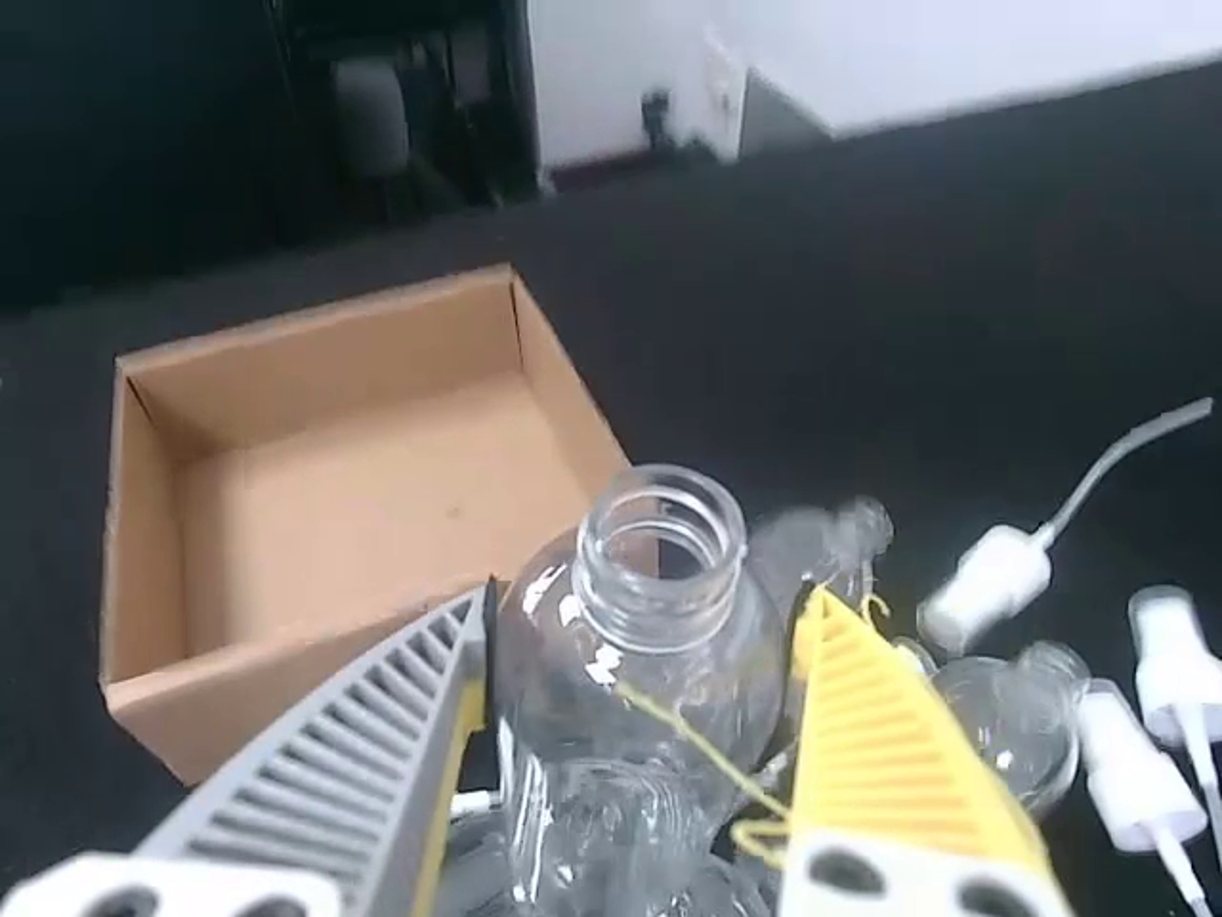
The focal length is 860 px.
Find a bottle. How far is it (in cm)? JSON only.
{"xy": [1016, 707], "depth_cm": 24.9}
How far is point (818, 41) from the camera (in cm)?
125.9
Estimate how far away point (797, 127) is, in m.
1.406
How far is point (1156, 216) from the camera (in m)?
0.441
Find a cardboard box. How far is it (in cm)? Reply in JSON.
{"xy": [333, 467], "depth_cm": 36.2}
